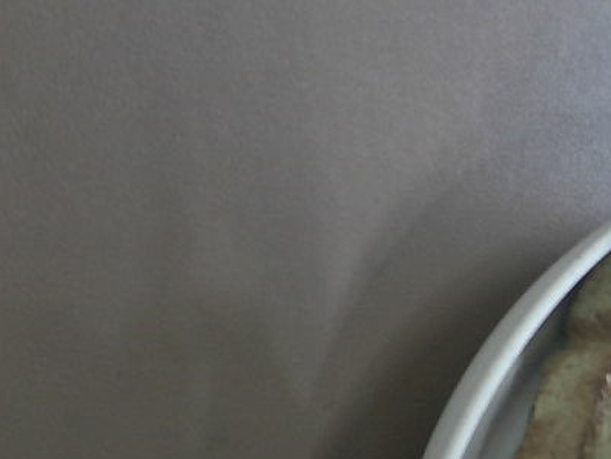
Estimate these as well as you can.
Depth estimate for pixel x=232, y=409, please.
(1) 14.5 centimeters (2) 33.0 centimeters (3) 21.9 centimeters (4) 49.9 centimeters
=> 1
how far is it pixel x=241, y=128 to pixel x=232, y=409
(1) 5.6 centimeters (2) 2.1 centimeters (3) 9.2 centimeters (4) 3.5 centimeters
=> 1
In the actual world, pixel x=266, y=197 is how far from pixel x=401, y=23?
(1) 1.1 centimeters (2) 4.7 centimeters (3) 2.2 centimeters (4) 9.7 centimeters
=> 2
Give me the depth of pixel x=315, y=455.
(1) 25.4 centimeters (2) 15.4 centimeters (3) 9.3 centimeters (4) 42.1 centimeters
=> 2
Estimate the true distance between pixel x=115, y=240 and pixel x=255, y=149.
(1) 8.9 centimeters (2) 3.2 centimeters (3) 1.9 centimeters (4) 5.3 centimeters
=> 2
